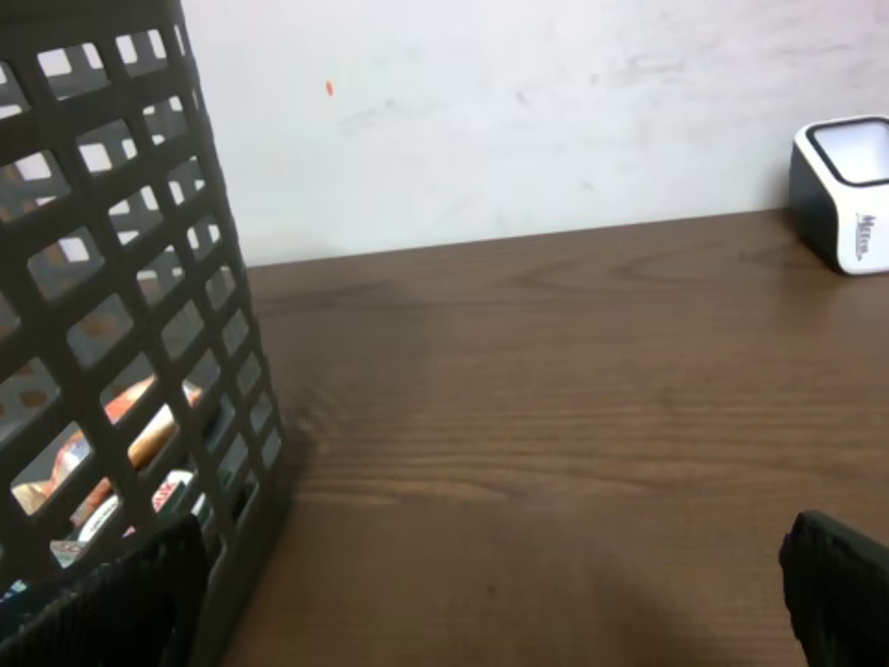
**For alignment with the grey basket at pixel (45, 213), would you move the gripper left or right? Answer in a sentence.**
The lateral correction needed for the grey basket at pixel (45, 213) is to the left.

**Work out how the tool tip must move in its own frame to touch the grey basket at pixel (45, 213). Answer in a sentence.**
In the end effector's frame, the offset from the fingertips to the grey basket at pixel (45, 213) is 0.119 m left, 0.031 m up and 0.087 m forward.

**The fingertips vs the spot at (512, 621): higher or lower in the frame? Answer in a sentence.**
The fingertips are higher in the frame.

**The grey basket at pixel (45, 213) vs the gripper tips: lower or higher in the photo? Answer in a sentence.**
In the photo, the grey basket at pixel (45, 213) appears higher than the gripper tips.

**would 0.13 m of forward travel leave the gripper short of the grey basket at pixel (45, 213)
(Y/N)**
N.

